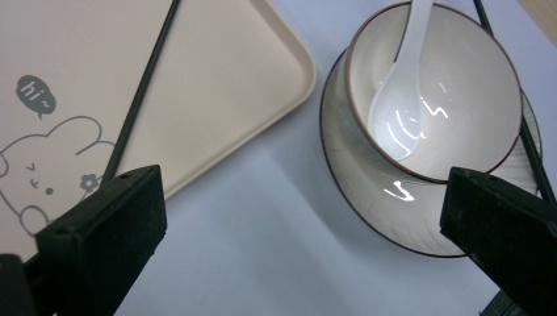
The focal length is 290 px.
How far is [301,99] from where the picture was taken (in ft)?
0.72

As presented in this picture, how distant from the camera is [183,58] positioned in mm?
219

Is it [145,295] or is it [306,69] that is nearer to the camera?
[145,295]

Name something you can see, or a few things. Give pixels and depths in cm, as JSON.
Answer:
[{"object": "white spoon", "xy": [402, 86], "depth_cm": 19.9}, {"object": "white ceramic bowl", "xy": [435, 99], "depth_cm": 21.7}]

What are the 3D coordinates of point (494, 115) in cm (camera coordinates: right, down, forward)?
(14.2, -2.8, 18.6)

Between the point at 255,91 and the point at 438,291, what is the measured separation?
210mm

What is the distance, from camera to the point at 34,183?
186 mm

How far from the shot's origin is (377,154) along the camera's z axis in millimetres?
159

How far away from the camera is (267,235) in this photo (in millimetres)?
206

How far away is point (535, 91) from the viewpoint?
273 mm

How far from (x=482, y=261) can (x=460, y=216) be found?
13 millimetres

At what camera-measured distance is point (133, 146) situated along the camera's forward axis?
20.1cm

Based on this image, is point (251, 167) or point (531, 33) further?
point (531, 33)

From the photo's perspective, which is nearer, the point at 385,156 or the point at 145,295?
the point at 385,156

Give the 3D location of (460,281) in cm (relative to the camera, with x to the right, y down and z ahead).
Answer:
(14.4, 9.8, 22.4)

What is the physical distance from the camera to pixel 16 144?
0.619 feet

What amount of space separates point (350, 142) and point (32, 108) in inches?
8.51
